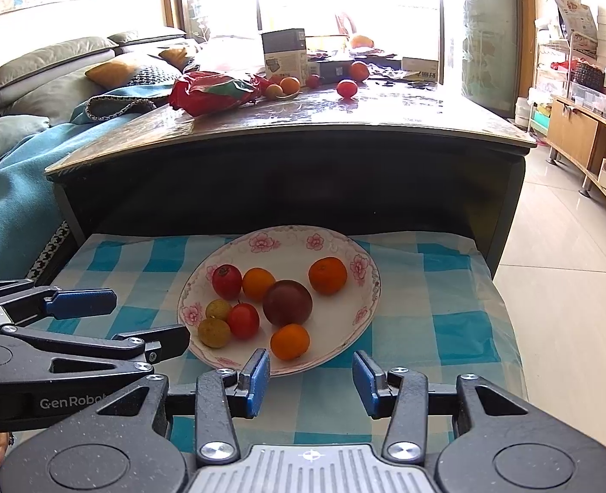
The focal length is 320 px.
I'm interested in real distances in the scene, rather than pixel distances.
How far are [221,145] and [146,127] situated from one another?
0.211 meters

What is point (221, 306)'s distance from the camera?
268mm

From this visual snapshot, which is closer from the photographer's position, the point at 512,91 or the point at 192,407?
the point at 192,407

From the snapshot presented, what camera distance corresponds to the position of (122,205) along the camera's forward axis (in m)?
0.387

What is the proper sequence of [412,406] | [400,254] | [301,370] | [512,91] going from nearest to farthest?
[412,406], [301,370], [400,254], [512,91]

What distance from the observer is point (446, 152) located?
0.920 feet

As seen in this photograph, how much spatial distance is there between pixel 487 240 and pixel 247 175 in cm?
28.6

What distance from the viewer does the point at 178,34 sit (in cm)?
180.3

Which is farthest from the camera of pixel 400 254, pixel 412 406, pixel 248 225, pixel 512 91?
pixel 512 91

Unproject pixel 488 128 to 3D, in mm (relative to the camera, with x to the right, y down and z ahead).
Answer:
(184, -124, 268)

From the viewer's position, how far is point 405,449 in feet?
0.173

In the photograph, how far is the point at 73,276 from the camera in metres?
0.372

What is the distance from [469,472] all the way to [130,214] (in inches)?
17.89

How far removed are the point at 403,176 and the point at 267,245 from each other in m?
0.159

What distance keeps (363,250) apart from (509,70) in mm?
2726

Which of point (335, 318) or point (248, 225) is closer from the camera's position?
point (335, 318)

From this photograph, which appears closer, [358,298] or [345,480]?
[345,480]

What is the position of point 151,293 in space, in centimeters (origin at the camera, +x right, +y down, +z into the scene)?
(-17.4, 5.0, 33.4)

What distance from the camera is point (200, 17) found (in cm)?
213.5

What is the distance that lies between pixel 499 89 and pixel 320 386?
2.795 m

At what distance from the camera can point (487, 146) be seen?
26.2cm

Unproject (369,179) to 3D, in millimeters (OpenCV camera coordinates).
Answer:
(67, -69, 318)

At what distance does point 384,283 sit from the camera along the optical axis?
29.7 cm
